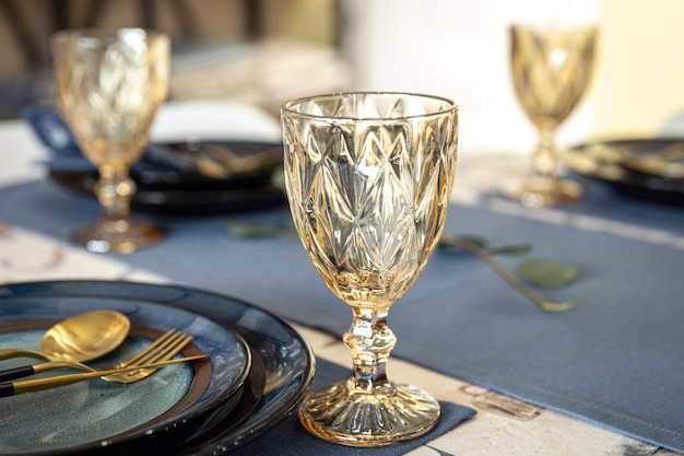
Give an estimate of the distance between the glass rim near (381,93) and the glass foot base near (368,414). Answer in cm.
16.7 cm.
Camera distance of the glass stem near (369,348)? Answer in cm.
71.1 cm.
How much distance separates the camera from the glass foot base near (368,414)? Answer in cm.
69.6 cm.
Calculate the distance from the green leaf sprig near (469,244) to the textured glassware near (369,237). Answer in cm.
30.5 cm.
